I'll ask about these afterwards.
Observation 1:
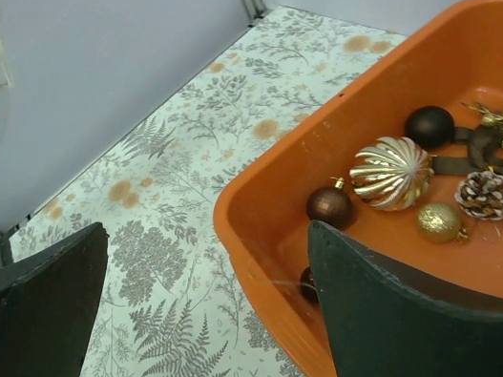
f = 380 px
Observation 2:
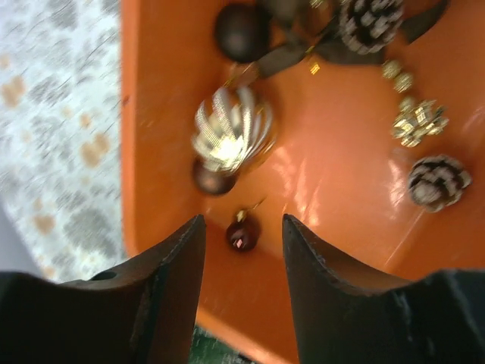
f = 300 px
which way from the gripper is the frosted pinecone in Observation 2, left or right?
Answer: right
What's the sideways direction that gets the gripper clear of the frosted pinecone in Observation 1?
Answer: left
